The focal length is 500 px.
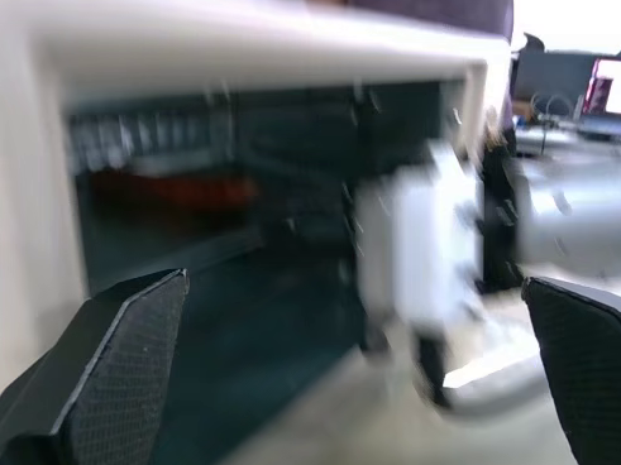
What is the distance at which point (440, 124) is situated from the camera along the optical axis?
0.311 metres

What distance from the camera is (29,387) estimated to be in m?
0.062

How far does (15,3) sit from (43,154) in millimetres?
28

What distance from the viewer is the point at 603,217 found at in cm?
20.5

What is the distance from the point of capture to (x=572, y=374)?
0.268 feet

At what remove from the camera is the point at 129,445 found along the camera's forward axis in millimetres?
71

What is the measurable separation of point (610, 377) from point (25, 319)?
0.345 feet

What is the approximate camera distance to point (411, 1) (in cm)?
90.9

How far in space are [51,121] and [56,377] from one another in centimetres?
6.1

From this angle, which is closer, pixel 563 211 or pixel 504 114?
pixel 563 211

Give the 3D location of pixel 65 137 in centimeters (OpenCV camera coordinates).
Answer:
(-5.2, -2.0, 10.7)

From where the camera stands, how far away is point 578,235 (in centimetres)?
20.5

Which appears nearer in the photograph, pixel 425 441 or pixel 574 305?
pixel 574 305

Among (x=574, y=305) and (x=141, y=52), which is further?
(x=141, y=52)

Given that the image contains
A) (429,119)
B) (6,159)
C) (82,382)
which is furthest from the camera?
(429,119)

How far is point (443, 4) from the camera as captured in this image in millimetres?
910

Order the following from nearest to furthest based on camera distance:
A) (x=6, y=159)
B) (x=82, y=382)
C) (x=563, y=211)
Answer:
(x=82, y=382) → (x=6, y=159) → (x=563, y=211)

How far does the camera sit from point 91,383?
62 mm

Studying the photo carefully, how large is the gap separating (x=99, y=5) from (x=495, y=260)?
169 mm

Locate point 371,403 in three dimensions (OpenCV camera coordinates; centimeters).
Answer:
(3.4, 9.8, 27.7)

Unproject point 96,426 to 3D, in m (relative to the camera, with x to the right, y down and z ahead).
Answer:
(-0.027, 0.025, 0.063)

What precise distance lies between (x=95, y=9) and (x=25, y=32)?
0.049 feet

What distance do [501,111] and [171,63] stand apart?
0.267 metres
